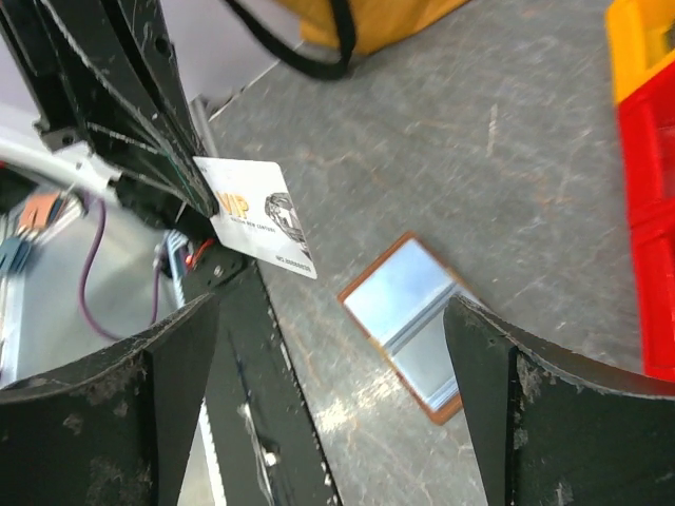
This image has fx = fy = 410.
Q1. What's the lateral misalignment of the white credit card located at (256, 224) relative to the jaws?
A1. 34 mm to the left

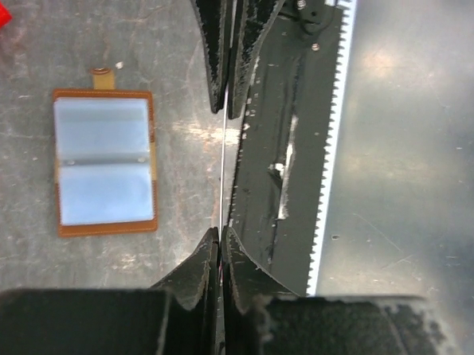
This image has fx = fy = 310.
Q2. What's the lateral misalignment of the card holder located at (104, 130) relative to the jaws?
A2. 126 mm to the left

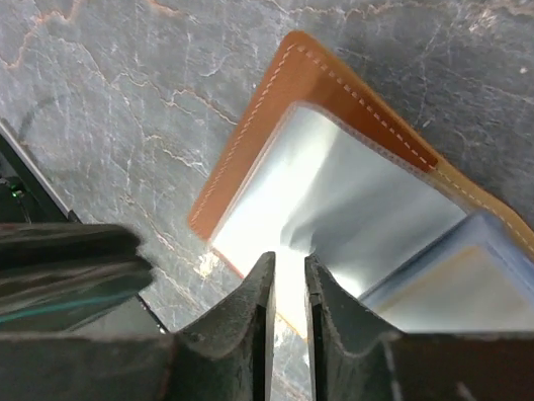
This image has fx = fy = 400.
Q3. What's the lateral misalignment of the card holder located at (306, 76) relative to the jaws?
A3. 6 mm to the right

